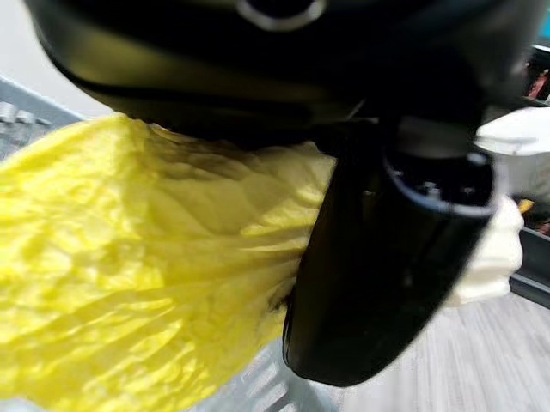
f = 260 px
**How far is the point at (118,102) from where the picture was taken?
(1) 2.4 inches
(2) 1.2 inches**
1

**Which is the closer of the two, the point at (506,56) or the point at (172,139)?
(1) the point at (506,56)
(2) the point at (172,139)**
1

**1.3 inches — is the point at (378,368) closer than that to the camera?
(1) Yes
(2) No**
2

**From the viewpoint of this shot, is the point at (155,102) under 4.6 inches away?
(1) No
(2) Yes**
2

